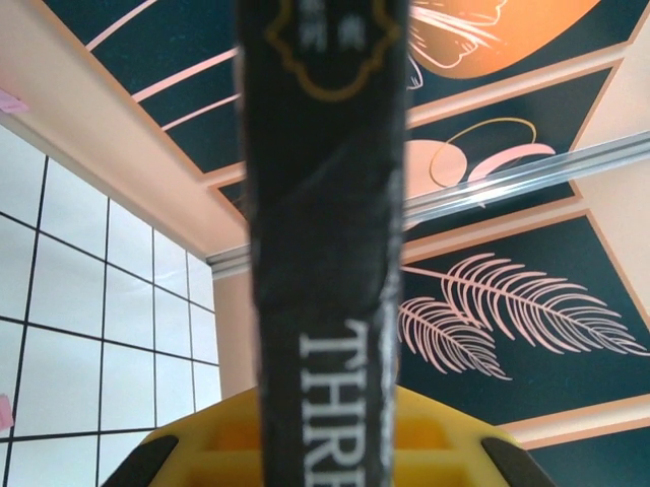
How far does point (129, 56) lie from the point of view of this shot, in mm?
Roughly 411 mm.
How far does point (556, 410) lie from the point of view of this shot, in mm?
Roughly 633 mm.
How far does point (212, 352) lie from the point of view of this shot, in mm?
Roughly 722 mm.
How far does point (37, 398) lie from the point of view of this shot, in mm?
Roughly 365 mm.
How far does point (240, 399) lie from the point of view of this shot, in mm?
Roughly 78 mm.
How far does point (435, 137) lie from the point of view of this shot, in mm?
Roughly 628 mm.
